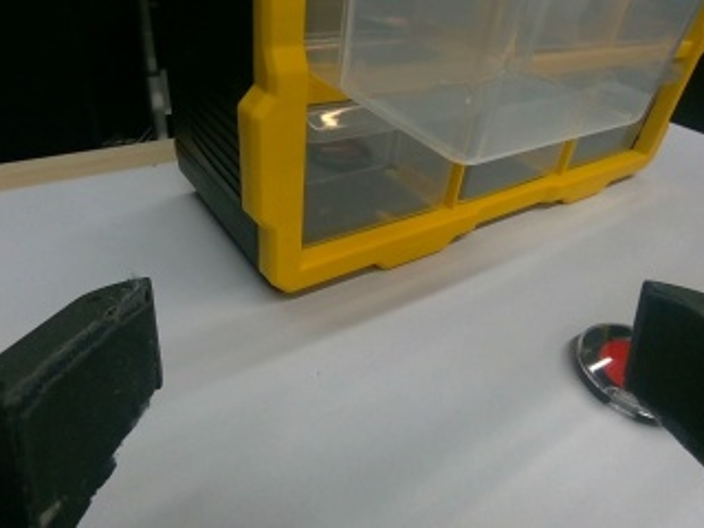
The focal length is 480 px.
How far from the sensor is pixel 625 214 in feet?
1.28

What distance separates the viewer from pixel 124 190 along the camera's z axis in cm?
34.4

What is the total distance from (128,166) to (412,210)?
229 millimetres

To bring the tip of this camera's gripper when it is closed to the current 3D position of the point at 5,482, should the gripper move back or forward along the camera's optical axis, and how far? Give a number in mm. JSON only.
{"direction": "back", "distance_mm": 60}

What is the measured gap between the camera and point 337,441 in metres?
0.20

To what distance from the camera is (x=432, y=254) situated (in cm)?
31.6

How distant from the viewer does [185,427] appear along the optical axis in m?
0.20

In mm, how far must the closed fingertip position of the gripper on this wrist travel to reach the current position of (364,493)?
106

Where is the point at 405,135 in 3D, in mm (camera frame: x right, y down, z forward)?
(30, -73, 270)

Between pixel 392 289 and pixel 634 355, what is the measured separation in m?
0.20

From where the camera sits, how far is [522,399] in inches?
8.88

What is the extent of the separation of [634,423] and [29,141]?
1.30 m

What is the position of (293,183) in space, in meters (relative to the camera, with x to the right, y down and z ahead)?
(-0.028, -0.038, 0.225)

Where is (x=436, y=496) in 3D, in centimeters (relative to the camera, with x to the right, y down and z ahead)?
(3.3, 9.0, 18.3)

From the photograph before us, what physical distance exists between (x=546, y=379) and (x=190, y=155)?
256 mm

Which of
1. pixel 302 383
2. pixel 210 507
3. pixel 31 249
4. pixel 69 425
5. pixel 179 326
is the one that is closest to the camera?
pixel 69 425

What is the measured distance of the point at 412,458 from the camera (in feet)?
0.64

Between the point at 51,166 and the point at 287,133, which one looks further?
the point at 51,166

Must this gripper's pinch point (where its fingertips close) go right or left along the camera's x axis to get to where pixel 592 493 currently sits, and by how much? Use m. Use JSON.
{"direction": "right", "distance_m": 0.087}

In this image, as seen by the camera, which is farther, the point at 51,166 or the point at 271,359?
the point at 51,166

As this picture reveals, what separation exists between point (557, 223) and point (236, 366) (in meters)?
0.27

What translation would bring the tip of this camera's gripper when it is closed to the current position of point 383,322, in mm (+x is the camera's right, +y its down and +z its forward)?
(8, 25, 147)

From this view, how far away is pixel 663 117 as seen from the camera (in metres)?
0.42

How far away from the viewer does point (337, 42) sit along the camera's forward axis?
0.20 metres

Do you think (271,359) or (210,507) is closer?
(210,507)

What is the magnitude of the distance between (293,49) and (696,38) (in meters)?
0.36

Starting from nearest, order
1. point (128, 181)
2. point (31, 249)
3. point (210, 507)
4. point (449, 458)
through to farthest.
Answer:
point (210, 507), point (449, 458), point (31, 249), point (128, 181)
